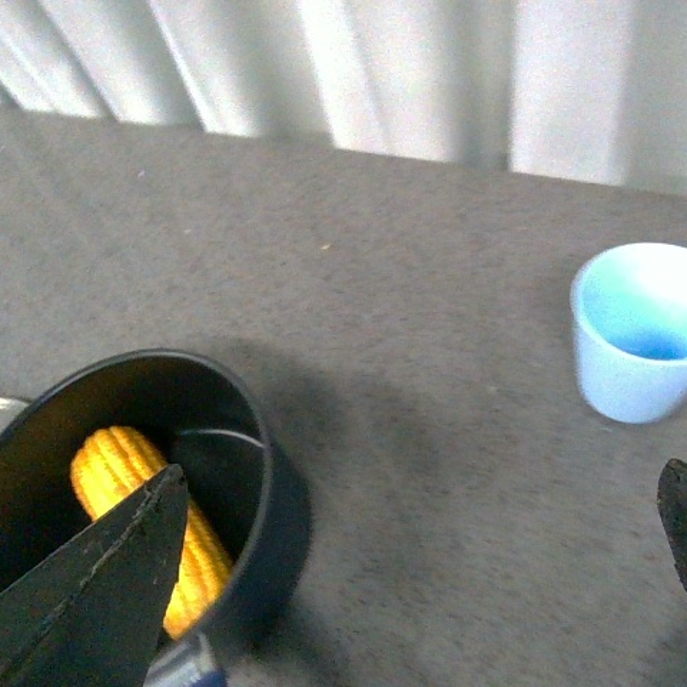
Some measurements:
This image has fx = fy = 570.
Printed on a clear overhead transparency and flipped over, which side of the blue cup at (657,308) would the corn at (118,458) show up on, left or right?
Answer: right
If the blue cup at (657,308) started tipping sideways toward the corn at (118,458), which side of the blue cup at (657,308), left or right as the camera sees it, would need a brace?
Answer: left
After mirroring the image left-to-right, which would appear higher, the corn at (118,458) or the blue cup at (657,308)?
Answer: the blue cup
